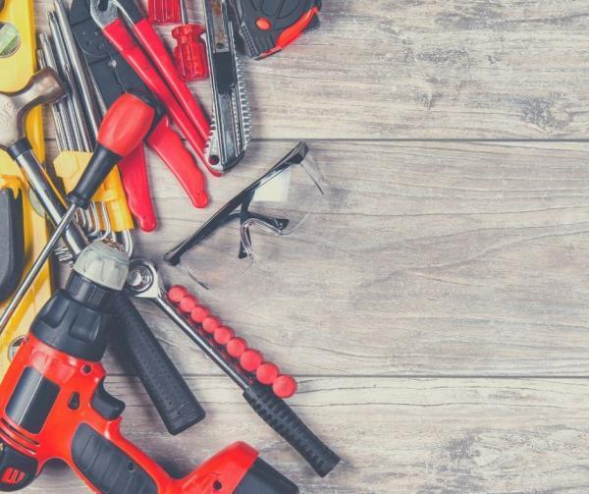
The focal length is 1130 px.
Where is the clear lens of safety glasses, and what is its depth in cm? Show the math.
Location: (252, 221)
Edge pixels: (189, 274), (317, 168)
Span in pixels = √((317 − 189)² + (274 − 168)²) = 166 px
Physical span ≈ 14.9 cm
Depth = focal length × physical span ÷ span in pixels = 1130 × 14.9 ÷ 166 = 101.4 cm
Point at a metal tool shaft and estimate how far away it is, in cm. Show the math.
Location: (50, 199)
Edge pixels: (23, 153), (80, 250)
Span in pixels = √((80 − 23)² + (250 − 153)²) = 113 px
Physical span ≈ 9.7 cm
Depth = focal length × physical span ÷ span in pixels = 1130 × 9.7 ÷ 113 = 97.0 cm
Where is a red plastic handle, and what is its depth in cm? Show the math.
Location: (153, 82)
Edge pixels: (111, 23), (205, 162)
Span in pixels = √((205 − 111)² + (162 − 23)²) = 168 px
Physical span ≈ 14.6 cm
Depth = focal length × physical span ÷ span in pixels = 1130 × 14.6 ÷ 168 = 98.2 cm
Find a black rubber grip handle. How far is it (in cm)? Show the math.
Location: (155, 368)
Edge pixels: (115, 299), (188, 426)
Span in pixels = √((188 − 115)² + (426 − 299)²) = 146 px
Physical span ≈ 12.8 cm
Depth = focal length × physical span ÷ span in pixels = 1130 × 12.8 ÷ 146 = 99.1 cm
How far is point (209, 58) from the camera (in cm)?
98.1
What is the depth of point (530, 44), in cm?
101.1
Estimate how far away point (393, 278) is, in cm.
102.2
